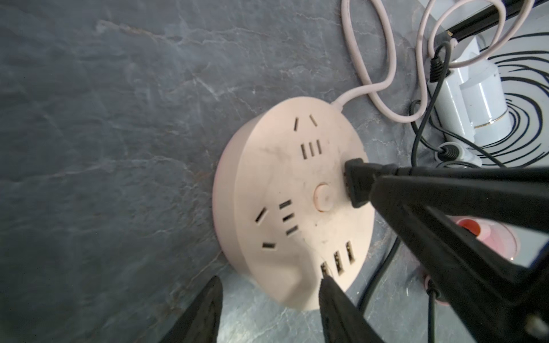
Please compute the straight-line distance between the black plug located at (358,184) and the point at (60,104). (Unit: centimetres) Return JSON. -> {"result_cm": 14.1}
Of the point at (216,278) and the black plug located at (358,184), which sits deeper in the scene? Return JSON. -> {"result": "black plug located at (358,184)"}
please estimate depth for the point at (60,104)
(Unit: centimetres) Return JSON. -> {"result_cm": 7.3}
